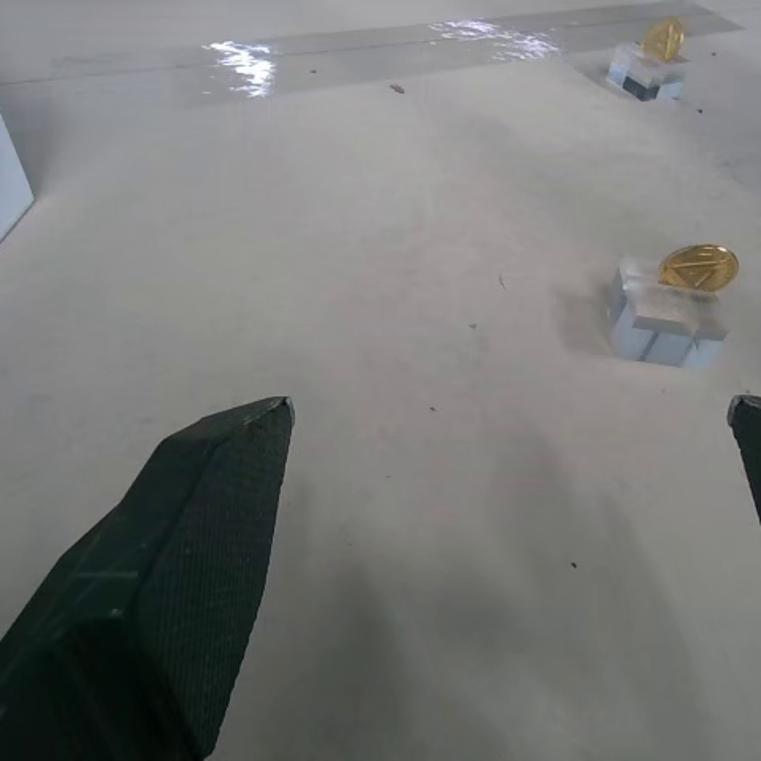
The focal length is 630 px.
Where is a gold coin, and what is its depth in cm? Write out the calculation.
Position in the image: (703, 268)
Edges: (660, 267), (738, 267)
Apparent span = 738 - 660 = 78 px
Actual span: about 2.2 cm
Distance from the camera = focal length * actual span / apparent span = 630 * 2.2 / 78 = 17.8 cm
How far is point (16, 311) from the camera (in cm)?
16.6
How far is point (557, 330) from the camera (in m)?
0.193
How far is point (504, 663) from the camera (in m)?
0.122
